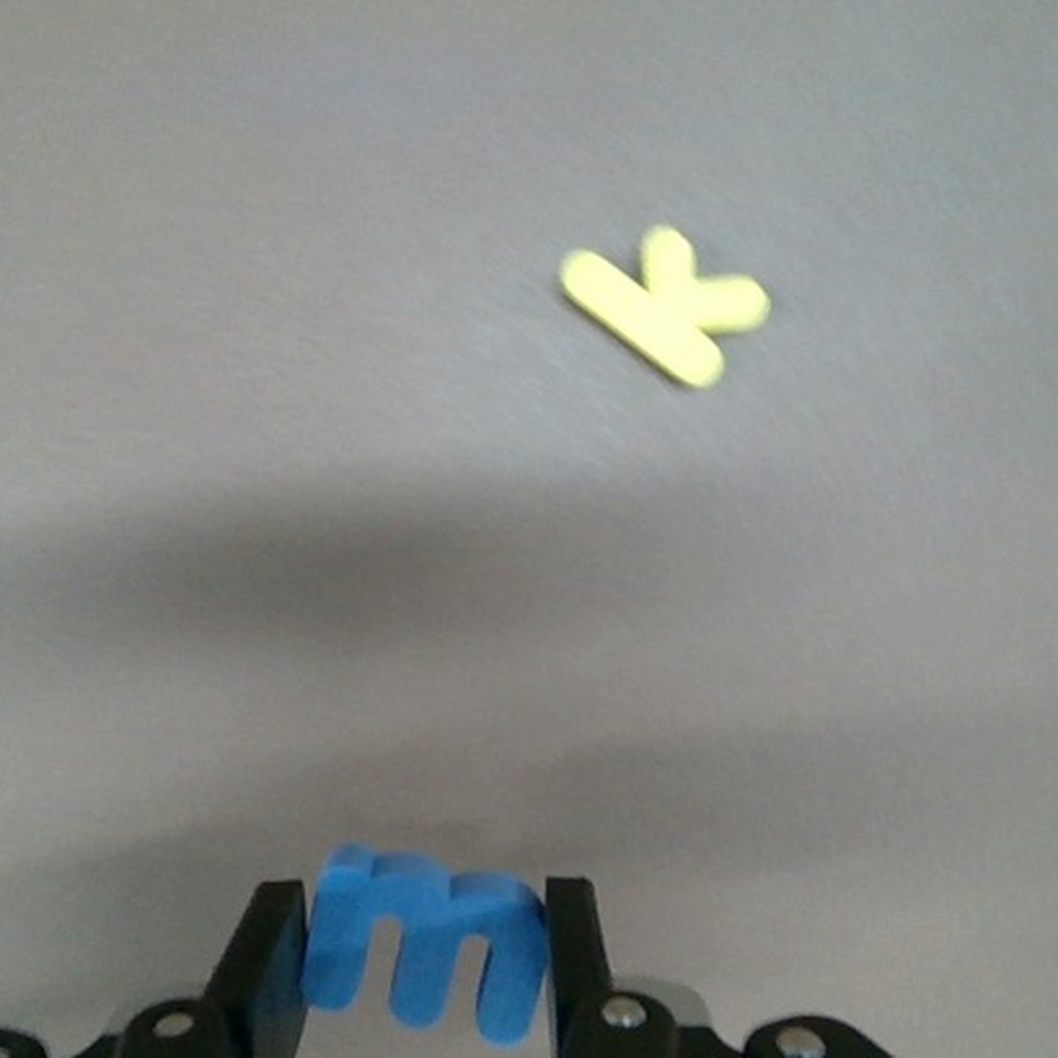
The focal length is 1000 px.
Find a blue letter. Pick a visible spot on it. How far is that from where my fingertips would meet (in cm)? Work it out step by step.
Where the fingertips would meet: at (423, 929), depth ≈ 16.4 cm
Blue letter: at (422, 937), depth ≈ 14.7 cm
Ahead = object depth − fingertip depth = 14.7 − 16.4 = -1.7 cm
Right of the fingertips ≈ 0.1 cm
Down from the fingertips ≈ -0.5 cm
Straight-line distance = √(ahead² + right² + down²) = √((-1.7)² + 0.1² + (-0.5)²) = 1.8 cm
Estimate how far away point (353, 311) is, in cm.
18.8
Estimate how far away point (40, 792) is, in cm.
20.0
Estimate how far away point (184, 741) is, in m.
0.20
